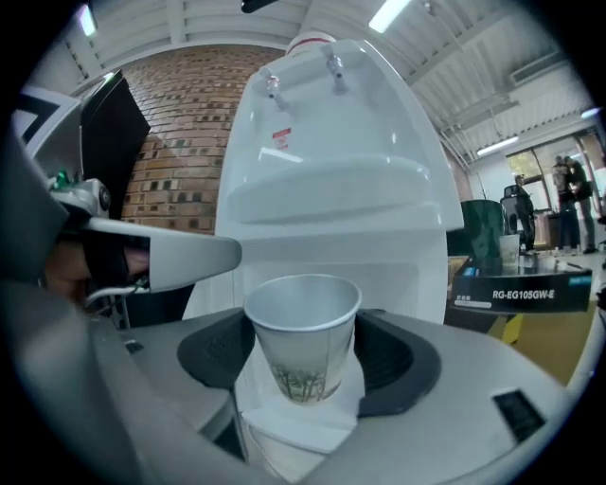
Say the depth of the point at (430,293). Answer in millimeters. approx. 124 mm
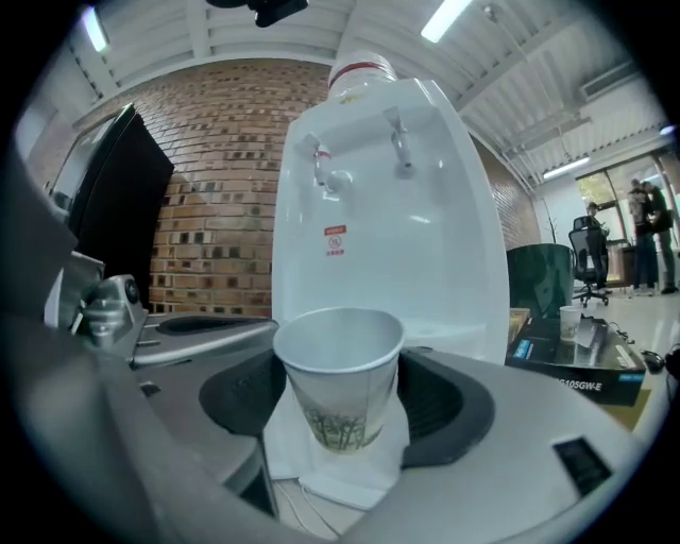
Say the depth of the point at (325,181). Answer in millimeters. approx. 191 mm
